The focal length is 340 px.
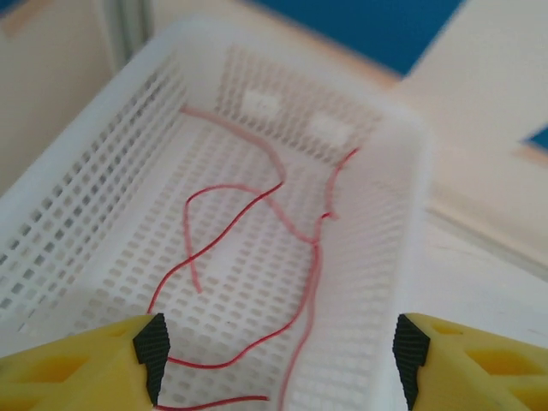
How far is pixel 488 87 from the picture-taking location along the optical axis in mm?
279

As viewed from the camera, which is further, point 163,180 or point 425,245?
point 425,245

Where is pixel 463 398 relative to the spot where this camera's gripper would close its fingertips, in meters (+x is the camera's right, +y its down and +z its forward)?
(0.033, 0.001, -0.033)

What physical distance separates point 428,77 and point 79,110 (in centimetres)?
34.3

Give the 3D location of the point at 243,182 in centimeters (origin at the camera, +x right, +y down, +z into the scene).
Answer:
(-3.3, -2.4, 35.8)

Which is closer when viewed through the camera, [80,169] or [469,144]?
[80,169]

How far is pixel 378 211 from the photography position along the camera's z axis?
30.8cm

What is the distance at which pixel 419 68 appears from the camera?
28.8 centimetres

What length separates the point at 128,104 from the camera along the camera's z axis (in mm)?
266

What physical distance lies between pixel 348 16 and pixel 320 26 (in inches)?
1.04

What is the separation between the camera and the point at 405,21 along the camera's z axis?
0.26m

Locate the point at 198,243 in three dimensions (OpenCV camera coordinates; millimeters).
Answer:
(-72, 37, 320)

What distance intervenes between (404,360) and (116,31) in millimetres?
375

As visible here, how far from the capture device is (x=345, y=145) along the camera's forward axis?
35.8 centimetres

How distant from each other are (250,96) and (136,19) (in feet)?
0.44

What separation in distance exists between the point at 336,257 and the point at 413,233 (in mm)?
88

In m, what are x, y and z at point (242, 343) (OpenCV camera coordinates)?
(-0.028, 0.120, 0.291)

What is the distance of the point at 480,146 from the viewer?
1.072ft

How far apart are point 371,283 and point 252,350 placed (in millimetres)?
118

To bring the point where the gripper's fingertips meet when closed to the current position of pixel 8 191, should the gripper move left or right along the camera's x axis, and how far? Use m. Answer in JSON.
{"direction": "left", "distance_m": 0.163}

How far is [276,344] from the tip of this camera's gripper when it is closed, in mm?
222

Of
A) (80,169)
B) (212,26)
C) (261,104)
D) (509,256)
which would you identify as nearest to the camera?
(80,169)

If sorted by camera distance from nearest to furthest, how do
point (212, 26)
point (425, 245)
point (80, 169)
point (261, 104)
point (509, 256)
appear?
1. point (80, 169)
2. point (212, 26)
3. point (261, 104)
4. point (425, 245)
5. point (509, 256)

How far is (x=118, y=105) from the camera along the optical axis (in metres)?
0.26

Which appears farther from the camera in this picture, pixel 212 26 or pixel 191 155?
pixel 191 155

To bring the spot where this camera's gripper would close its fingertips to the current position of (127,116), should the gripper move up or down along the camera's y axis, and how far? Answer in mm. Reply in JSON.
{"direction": "up", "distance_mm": 106}

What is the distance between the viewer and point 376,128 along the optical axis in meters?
0.33
